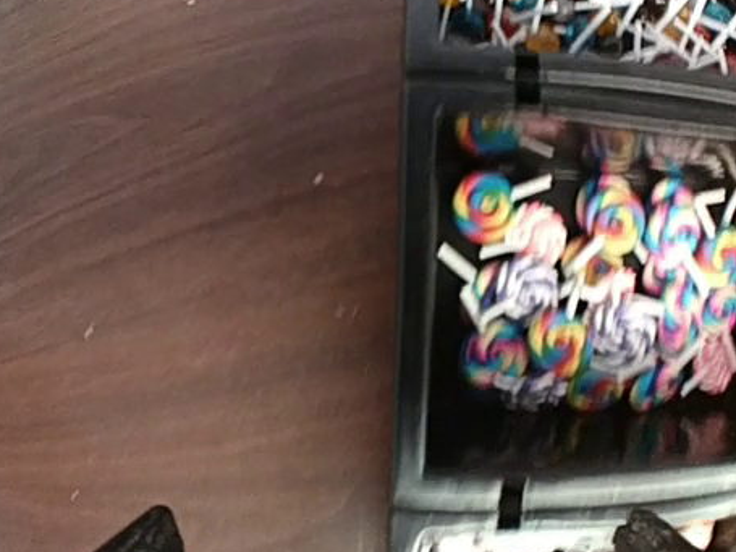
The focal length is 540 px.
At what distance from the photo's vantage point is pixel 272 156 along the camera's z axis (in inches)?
8.90

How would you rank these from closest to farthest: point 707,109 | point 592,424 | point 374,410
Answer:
point 707,109 < point 592,424 < point 374,410

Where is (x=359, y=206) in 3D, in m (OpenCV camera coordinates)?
(-0.003, -0.029, 0.223)

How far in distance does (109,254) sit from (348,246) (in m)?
0.112

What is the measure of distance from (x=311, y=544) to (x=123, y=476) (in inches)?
3.77

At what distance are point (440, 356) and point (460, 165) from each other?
0.076 m

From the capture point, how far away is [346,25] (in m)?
0.223

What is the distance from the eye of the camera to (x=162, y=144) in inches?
9.05

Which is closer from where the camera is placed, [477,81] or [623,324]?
[477,81]

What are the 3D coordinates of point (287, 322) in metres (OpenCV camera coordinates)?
(-0.034, 0.020, 0.227)

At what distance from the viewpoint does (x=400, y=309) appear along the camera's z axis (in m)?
0.147

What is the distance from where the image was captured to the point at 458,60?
14.2cm

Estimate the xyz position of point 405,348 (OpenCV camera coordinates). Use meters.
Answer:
(0.010, 0.020, 0.146)

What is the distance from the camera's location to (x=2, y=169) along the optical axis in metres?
0.238

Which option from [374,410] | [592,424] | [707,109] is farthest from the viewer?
[374,410]

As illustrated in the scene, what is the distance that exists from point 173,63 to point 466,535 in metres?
0.226

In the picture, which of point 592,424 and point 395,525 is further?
point 592,424

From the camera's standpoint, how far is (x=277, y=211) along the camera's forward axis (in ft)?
0.742

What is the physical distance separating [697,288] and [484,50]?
0.453 ft

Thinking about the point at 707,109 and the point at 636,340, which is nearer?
the point at 707,109

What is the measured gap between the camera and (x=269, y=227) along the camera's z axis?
22.7cm

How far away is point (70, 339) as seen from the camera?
0.235m

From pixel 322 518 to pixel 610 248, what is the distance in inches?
6.66
